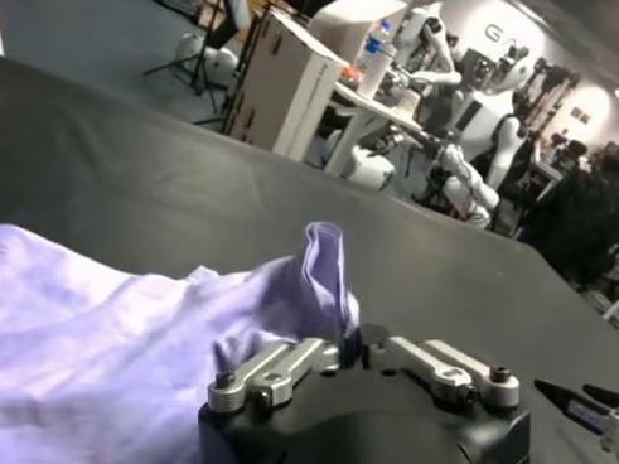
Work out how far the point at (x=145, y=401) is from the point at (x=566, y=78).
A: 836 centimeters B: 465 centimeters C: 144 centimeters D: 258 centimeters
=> D
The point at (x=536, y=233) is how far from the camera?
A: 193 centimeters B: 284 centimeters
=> B
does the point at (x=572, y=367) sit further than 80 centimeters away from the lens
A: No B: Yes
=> A
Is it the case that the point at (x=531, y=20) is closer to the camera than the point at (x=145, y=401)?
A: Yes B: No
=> B
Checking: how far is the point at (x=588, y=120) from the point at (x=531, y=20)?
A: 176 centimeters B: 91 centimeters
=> A
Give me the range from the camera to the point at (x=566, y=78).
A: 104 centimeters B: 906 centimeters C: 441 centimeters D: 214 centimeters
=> D
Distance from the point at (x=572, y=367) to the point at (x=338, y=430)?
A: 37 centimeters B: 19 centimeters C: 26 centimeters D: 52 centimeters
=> D
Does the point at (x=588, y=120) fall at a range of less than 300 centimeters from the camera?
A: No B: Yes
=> A
